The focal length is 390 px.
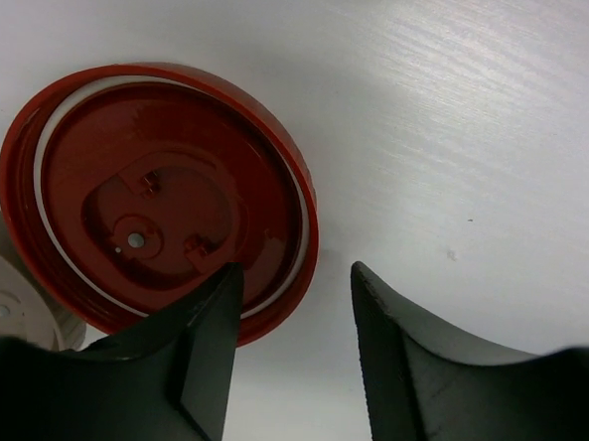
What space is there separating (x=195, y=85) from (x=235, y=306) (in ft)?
0.236

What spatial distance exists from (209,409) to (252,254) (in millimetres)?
65

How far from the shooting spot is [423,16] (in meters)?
0.116

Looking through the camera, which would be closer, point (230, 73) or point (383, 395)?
point (383, 395)

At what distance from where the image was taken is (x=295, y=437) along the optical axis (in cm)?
21.4

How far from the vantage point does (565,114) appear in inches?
4.93

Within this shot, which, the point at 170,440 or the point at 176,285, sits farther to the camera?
the point at 176,285

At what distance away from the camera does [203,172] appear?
137 millimetres

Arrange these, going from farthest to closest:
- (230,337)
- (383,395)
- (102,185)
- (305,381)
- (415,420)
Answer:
(305,381) > (102,185) > (230,337) > (383,395) > (415,420)

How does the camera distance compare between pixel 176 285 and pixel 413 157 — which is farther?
pixel 176 285

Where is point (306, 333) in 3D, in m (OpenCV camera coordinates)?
(0.005, 0.052, 0.178)

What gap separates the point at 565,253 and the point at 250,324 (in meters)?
0.127

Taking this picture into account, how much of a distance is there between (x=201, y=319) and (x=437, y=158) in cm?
9.6

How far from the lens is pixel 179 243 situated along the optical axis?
0.512 feet

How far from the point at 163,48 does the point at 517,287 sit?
16.1 centimetres

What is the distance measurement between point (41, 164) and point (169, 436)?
0.389 feet

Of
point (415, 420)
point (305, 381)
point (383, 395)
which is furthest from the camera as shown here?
point (305, 381)

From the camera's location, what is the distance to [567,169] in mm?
133

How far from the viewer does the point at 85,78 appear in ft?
0.398

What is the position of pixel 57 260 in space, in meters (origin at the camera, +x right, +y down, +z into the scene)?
(-0.100, 0.017, 0.160)

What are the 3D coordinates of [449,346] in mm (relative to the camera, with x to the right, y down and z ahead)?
(29, 23, 72)

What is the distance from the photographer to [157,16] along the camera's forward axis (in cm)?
12.2

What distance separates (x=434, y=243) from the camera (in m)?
0.151
